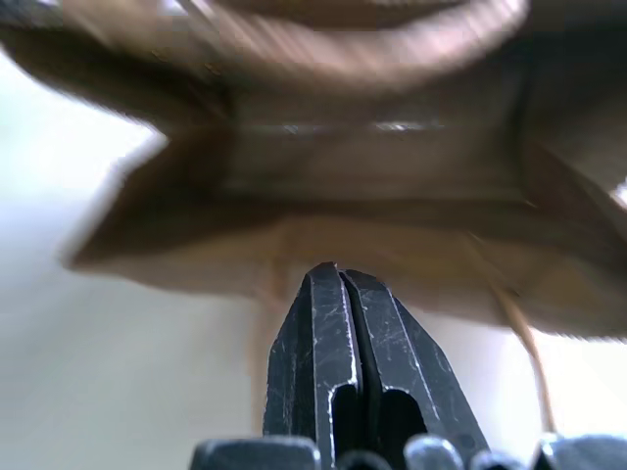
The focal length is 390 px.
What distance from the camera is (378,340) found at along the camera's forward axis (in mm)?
65

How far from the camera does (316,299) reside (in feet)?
0.236

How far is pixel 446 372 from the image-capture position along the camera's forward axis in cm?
6.2

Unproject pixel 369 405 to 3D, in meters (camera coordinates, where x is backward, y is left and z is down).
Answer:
(-0.060, -0.009, 0.026)

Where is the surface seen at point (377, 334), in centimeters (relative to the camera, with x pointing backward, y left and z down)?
(-6.6, -1.2, 1.7)

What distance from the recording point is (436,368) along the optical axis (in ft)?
0.204

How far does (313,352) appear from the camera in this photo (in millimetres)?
62

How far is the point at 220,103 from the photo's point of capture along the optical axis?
0.471ft

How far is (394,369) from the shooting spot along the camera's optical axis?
60 mm

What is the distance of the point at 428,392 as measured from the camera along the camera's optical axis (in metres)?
0.058

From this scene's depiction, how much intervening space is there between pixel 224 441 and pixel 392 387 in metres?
0.025

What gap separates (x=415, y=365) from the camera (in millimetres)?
62

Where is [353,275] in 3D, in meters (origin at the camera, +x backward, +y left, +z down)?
(-0.082, -0.009, 0.009)
